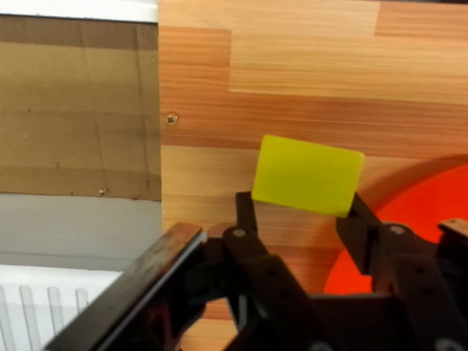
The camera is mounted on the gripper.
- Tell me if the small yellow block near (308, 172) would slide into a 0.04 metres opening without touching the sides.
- Yep.
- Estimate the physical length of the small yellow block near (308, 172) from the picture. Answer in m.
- 0.043 metres.
